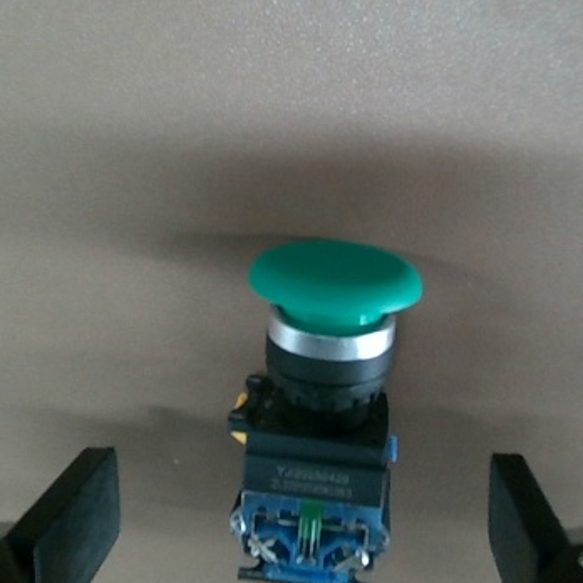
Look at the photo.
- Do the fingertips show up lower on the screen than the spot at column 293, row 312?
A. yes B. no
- A.
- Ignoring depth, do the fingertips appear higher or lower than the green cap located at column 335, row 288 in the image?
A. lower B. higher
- A.
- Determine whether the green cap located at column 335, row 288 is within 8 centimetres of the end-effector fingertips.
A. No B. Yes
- B.
